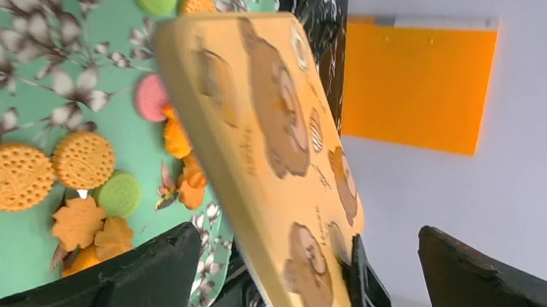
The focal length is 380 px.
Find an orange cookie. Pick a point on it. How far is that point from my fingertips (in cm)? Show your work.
Where the fingertips would meet: at (310, 226), depth ~ 14.9 cm
Orange cookie: at (27, 177), depth ~ 26.5 cm
Forward = object depth - fingertip depth = 26.5 - 14.9 = 11.6 cm
Right of the fingertips ~ -20.0 cm
Down from the fingertips ~ -1.9 cm
Straight-line distance = sqrt(forward**2 + right**2 + down**2) = sqrt(11.6**2 + (-20.0)**2 + (-1.9)**2) = 23.2 cm
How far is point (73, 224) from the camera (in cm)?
29.9
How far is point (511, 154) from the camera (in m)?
0.73
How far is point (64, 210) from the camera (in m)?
0.29
